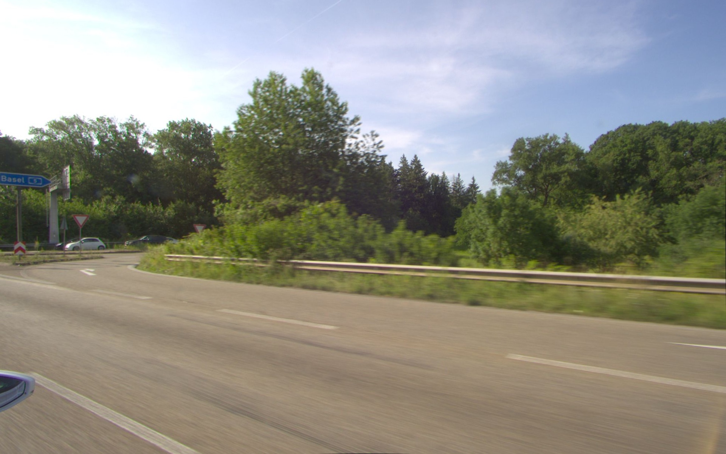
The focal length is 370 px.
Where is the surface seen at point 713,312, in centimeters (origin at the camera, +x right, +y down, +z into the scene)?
(634, 137, 672)

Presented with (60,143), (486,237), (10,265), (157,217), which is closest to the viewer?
(10,265)

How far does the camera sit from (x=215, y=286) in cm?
1216

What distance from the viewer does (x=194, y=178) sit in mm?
74749

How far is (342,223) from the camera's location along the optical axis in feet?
44.9

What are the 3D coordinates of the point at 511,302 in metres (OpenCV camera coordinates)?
(3.35, 1.50, 8.40)

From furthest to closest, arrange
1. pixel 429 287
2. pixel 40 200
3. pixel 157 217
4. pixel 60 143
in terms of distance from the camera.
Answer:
pixel 60 143 > pixel 157 217 > pixel 40 200 > pixel 429 287

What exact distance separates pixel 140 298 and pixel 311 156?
486 inches

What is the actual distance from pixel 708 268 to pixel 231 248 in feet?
47.7

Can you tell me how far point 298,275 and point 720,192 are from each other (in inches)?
1492

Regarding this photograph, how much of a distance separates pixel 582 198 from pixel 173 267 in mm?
80561

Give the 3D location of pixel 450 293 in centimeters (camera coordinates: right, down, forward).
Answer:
(224, 147, 952)

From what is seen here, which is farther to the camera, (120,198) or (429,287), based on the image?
(120,198)

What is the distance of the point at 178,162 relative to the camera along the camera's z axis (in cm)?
7722

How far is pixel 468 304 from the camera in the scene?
28.7 feet

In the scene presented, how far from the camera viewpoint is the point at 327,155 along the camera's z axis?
2221 centimetres

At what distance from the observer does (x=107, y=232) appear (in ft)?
172

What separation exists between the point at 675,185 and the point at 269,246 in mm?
93716

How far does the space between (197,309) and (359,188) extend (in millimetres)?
15328

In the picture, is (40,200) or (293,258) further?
(40,200)

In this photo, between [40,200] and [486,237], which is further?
[40,200]

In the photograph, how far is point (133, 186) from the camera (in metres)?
67.4

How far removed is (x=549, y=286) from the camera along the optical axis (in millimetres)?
8885
